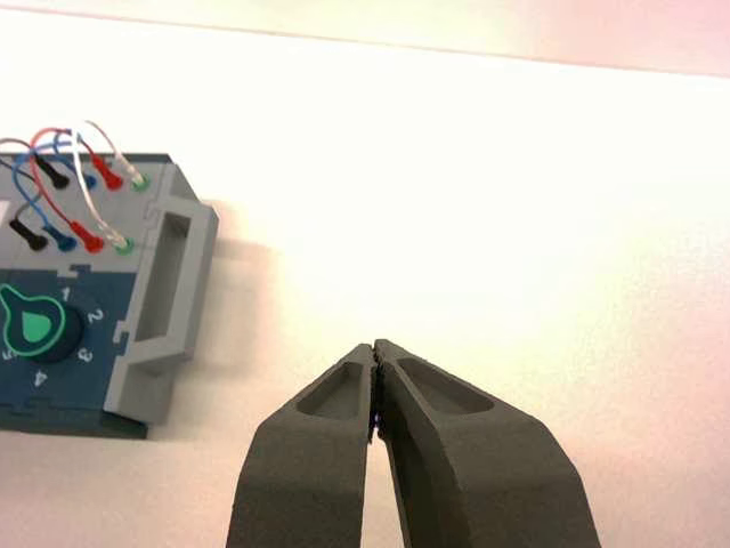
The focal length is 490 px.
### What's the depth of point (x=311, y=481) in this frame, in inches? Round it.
Roughly 3 in.

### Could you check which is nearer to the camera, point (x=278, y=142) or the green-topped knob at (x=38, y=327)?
The green-topped knob at (x=38, y=327).

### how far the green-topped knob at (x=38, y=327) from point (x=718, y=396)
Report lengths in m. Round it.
Roughly 0.50 m.

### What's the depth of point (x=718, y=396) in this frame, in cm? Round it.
Roughly 39 cm.

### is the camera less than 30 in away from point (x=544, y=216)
Yes.

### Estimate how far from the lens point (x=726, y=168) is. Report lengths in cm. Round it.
Roughly 48 cm.

